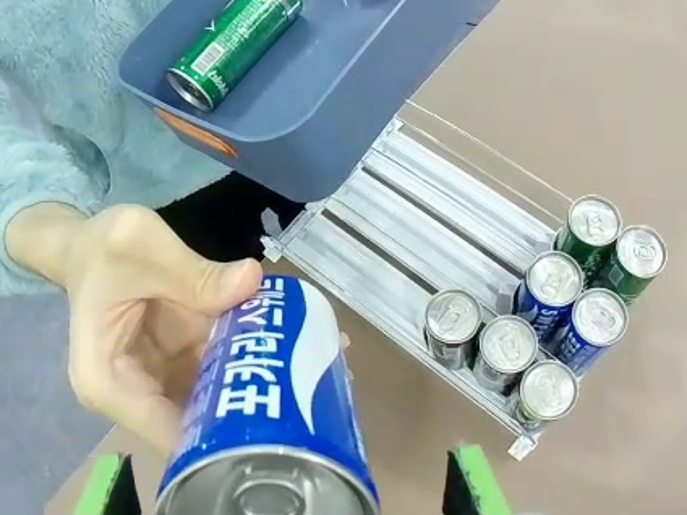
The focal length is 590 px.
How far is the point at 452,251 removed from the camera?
0.67 metres

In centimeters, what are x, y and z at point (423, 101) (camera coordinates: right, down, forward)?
(10.8, -20.7, 75.4)

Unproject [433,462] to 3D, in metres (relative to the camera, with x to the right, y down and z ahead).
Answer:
(0.097, 0.213, 0.582)

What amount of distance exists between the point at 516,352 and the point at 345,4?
346mm

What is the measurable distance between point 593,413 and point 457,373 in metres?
0.16

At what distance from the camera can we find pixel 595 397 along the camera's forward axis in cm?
58.2

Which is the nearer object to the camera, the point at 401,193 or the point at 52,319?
the point at 401,193

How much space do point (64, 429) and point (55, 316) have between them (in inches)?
14.77

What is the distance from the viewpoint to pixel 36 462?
1513 millimetres

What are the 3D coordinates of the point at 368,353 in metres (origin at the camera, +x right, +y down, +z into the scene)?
(0.028, 0.106, 0.638)

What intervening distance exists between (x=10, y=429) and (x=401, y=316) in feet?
4.96

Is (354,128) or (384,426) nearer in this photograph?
(354,128)

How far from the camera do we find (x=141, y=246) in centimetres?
22.9

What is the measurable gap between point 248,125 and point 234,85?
43 mm

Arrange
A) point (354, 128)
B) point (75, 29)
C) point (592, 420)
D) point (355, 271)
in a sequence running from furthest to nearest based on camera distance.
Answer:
1. point (355, 271)
2. point (592, 420)
3. point (75, 29)
4. point (354, 128)

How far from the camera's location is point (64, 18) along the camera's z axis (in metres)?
0.44

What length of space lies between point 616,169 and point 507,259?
19.6 centimetres

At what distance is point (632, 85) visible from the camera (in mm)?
721

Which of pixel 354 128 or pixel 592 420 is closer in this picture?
pixel 354 128

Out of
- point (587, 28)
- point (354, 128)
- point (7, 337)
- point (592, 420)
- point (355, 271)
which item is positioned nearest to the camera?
point (354, 128)

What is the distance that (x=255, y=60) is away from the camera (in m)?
0.48

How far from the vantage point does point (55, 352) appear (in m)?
1.66

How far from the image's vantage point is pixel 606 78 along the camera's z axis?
0.73m
